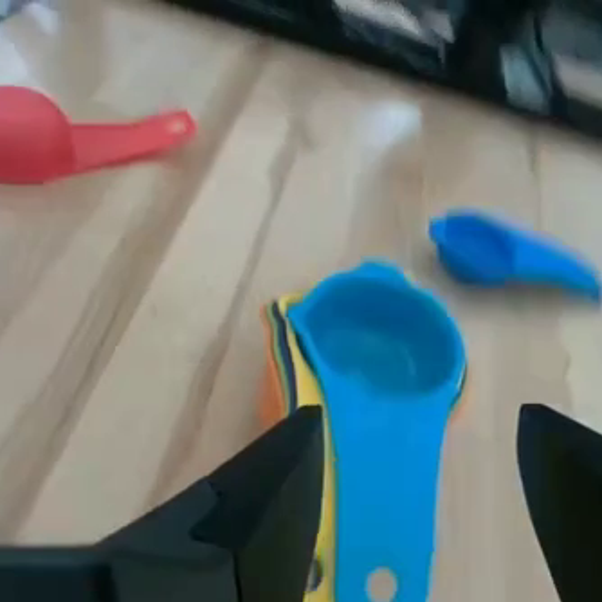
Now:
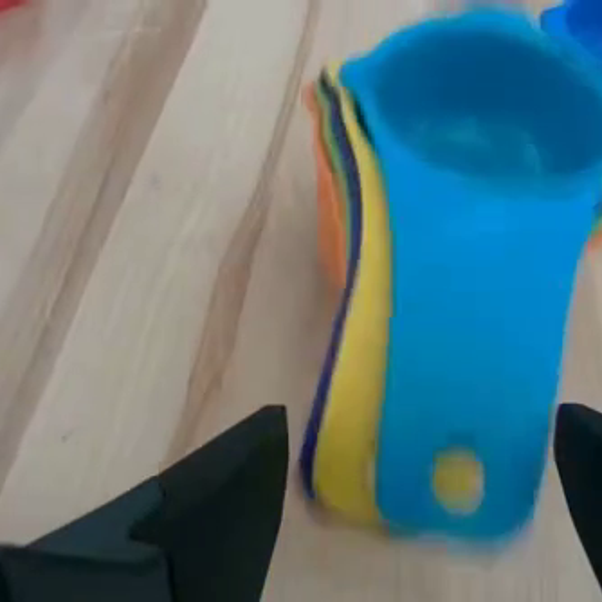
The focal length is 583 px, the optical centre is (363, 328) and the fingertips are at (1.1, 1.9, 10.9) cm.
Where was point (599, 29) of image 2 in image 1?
[469, 237]
